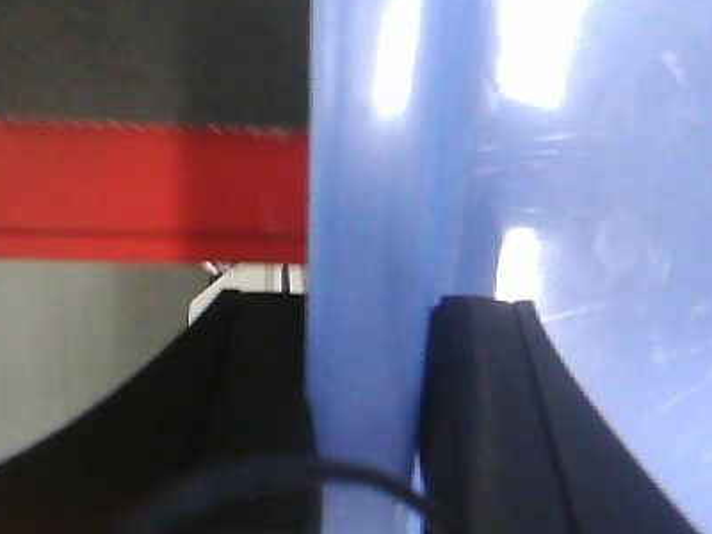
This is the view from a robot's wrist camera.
The estimated depth of the red beam @ (x=57, y=189) from the camera is 242 millimetres.
The estimated depth of the spot at (x=609, y=235) from the camera is 170 millimetres.
The estimated depth of the spot at (x=29, y=378) from the camera is 1315 millimetres.
The estimated depth of the spot at (x=460, y=458) from the camera is 84 millimetres.
